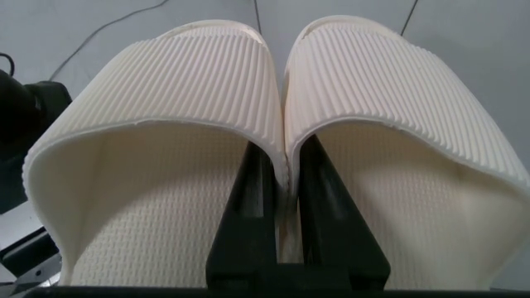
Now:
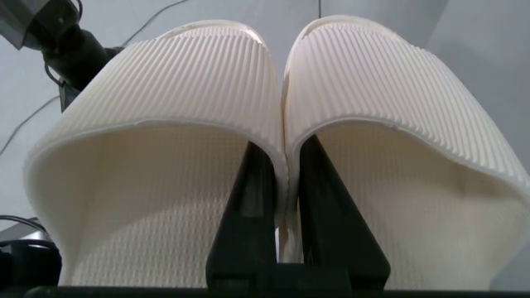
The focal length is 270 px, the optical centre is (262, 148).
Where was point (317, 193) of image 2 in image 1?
on the gripper
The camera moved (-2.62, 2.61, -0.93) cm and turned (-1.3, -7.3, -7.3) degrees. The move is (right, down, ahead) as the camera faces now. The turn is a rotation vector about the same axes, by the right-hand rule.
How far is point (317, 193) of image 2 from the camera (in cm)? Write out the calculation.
In image 1: it moves with the camera, so can't triangulate
Depth ≈ 8.1 cm
